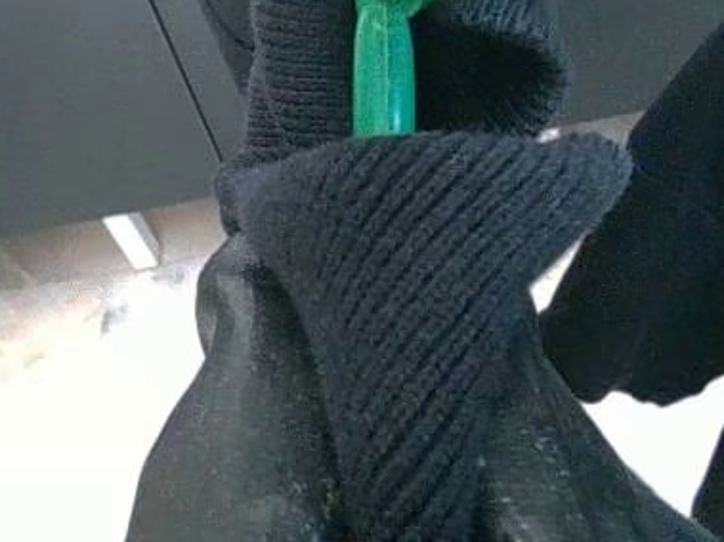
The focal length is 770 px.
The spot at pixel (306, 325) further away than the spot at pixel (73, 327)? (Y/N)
N
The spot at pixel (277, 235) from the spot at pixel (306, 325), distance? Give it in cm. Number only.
0.8
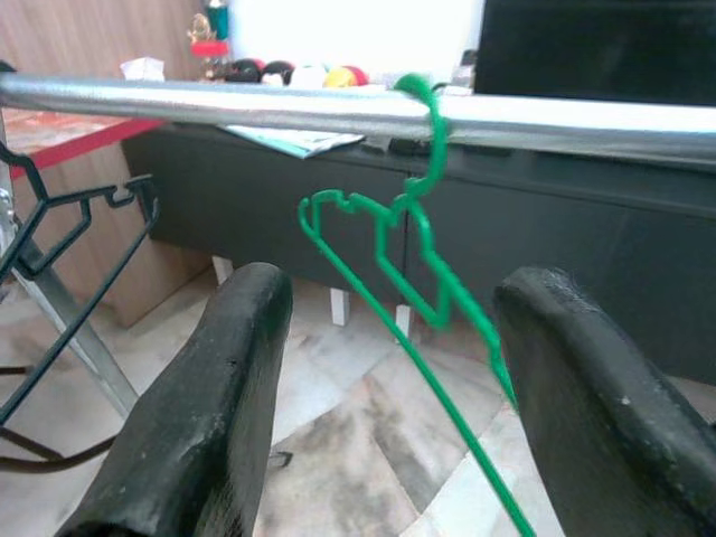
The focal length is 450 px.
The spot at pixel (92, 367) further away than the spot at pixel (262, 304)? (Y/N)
Y
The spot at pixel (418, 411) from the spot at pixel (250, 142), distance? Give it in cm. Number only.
67.5
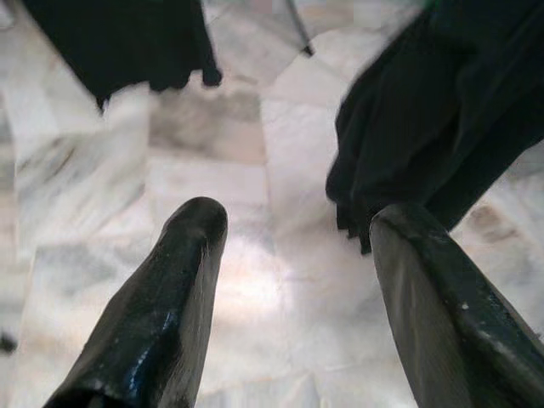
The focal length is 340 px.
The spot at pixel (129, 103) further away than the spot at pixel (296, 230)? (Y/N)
Y
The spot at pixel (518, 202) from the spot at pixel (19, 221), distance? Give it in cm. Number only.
120.2
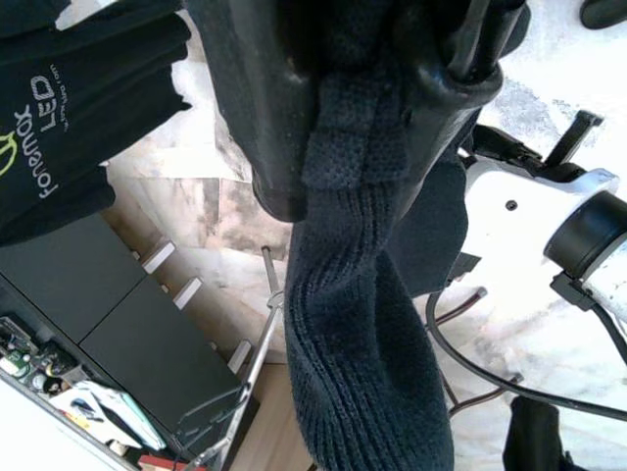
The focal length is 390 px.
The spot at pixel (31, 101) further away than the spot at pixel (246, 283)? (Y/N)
N
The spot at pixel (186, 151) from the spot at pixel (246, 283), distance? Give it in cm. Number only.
53.2
